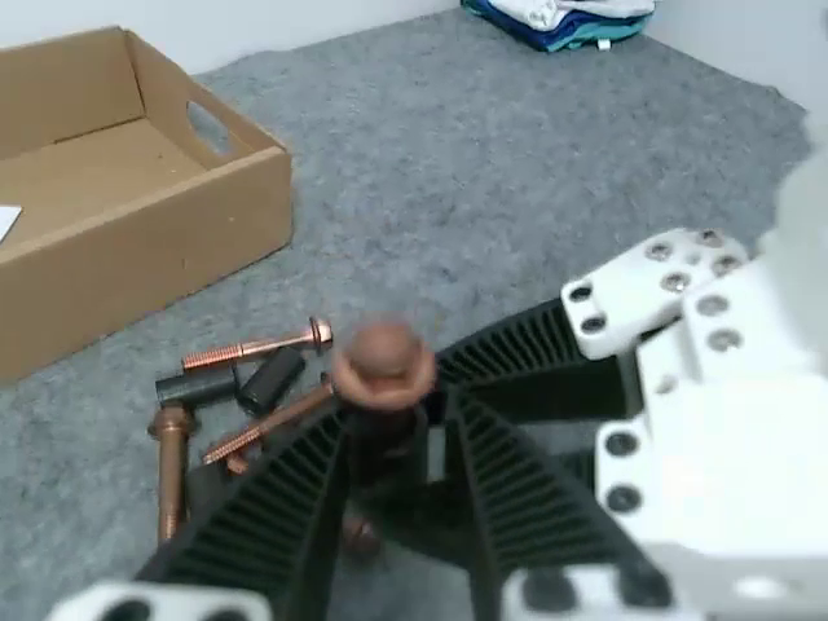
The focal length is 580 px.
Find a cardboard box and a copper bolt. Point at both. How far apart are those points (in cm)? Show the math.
Cardboard box: pixel (139, 214), depth ≈ 26.8 cm
Copper bolt: pixel (171, 427), depth ≈ 25.5 cm
Offset across the image ≈ 9.7 cm
Depth offset = 26.8 − 25.5 = 1.3 cm
Distance = √(offset across the image² + depth offset²) = √(9.7² + 1.3²) = 9.8 cm
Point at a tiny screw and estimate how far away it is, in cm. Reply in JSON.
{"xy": [622, 498], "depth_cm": 10.3}
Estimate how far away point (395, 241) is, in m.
0.375
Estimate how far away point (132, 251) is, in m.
0.277
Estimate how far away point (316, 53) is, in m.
0.546
